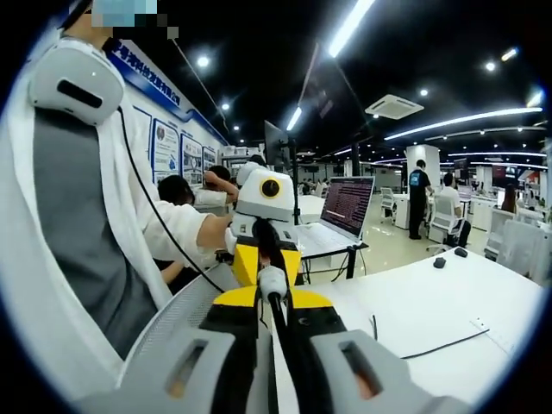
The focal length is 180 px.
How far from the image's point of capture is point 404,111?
233.4 centimetres

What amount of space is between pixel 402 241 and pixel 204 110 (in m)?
4.513

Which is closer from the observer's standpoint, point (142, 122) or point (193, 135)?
point (142, 122)

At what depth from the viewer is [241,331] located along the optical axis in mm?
66

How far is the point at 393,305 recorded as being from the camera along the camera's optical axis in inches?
16.87

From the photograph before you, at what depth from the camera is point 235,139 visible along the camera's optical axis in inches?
175.00

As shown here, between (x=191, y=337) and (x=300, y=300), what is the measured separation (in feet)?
0.196

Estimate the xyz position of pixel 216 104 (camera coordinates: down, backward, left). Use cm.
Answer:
(-210.0, -311.3, 119.6)

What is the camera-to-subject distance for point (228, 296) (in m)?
0.096

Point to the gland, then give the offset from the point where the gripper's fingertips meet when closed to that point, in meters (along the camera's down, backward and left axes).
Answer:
(272, 279), offset (-0.009, -0.003, 0.007)

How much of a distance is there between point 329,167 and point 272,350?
15.764 ft

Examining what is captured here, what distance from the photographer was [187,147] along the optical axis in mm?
2405

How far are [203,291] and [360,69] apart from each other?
9.578 feet

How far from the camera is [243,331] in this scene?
0.066 m

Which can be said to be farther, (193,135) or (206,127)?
(206,127)

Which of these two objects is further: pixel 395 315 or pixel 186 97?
pixel 186 97

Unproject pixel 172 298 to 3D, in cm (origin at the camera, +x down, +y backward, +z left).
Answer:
(12.8, -20.4, 14.6)

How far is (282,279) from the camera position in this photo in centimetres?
13.2
